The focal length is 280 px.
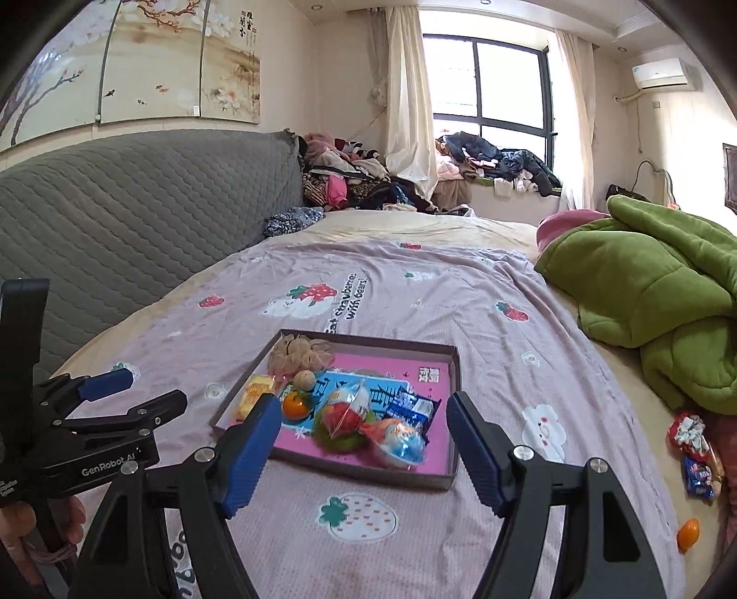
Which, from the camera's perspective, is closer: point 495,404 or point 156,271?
point 495,404

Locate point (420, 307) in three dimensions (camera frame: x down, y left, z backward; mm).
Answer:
(-31, -113, -581)

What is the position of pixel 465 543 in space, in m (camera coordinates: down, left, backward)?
(0.209, -0.094, -0.195)

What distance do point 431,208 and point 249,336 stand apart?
1966 millimetres

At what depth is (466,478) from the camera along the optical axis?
26.1cm

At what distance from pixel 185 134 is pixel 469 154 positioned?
257.3 centimetres

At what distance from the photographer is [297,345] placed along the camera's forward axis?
0.409 m

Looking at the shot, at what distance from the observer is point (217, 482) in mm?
63

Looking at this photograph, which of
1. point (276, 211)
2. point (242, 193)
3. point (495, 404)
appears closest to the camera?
point (495, 404)

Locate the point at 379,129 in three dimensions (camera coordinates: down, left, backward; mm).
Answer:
(-1782, -125, -2179)

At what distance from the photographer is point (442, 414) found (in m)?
0.343

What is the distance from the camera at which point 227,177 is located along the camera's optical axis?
40.04 inches

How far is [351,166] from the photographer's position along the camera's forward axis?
1792mm

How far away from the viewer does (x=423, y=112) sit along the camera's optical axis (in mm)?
1914

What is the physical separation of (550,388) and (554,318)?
0.196m

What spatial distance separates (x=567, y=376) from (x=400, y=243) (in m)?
0.726

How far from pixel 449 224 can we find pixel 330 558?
1.378 m

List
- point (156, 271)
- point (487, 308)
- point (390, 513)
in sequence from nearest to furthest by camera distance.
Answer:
point (390, 513), point (487, 308), point (156, 271)

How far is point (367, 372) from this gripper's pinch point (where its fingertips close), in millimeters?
296

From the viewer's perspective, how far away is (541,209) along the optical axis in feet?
7.432

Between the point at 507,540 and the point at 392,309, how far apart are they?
542 mm

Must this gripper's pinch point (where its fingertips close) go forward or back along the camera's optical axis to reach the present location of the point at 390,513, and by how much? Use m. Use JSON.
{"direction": "forward", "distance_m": 0.105}

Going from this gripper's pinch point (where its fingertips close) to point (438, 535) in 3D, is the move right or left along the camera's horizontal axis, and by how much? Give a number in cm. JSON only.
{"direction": "right", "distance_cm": 6.8}

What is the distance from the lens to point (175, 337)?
505mm

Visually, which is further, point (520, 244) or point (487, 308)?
point (520, 244)

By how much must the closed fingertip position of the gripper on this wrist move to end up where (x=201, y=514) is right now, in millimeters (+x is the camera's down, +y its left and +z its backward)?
(11, 41, 81)
